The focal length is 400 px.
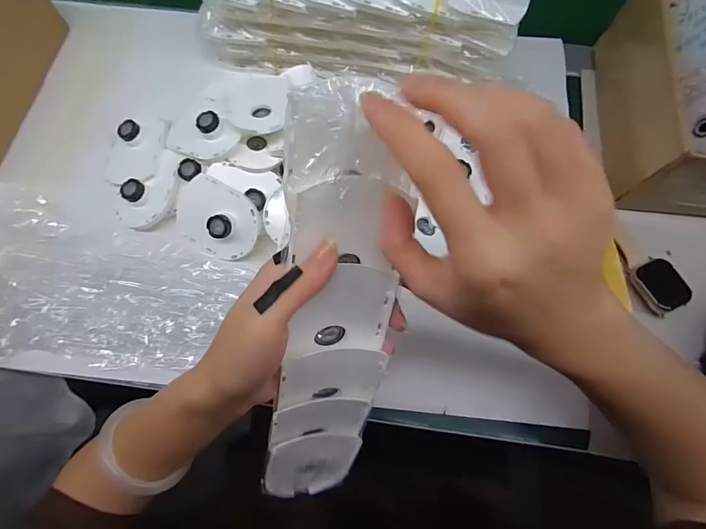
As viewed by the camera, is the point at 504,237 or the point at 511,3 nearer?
the point at 504,237

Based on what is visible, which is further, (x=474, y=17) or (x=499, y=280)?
(x=474, y=17)

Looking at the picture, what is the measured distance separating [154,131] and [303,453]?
0.30 meters

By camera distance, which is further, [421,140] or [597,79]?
[597,79]

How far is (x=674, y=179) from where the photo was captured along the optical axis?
1.004 feet

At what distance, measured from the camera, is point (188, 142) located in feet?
1.14

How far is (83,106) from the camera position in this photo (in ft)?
1.28

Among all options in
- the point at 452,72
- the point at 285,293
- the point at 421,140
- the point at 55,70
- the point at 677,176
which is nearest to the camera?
the point at 421,140

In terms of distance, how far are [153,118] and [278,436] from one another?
0.30m

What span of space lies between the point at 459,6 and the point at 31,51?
0.40 m

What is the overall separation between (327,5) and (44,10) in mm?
298

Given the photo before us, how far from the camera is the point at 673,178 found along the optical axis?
11.99 inches

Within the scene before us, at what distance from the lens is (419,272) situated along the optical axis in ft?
0.58

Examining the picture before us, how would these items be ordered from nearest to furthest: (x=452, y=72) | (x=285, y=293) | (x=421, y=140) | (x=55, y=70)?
(x=421, y=140) < (x=285, y=293) < (x=452, y=72) < (x=55, y=70)

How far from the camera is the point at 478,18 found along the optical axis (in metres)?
0.31

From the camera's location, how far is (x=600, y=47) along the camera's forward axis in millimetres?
396

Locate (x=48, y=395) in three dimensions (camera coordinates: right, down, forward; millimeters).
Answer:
(-403, 174, 515)

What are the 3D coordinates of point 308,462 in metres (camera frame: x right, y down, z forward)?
(-0.031, 0.136, 0.272)

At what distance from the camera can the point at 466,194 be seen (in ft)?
0.45

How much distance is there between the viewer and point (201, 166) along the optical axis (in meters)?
0.34

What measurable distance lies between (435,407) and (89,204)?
34.8 centimetres

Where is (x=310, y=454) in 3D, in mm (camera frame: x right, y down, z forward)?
(-29, 129, 268)
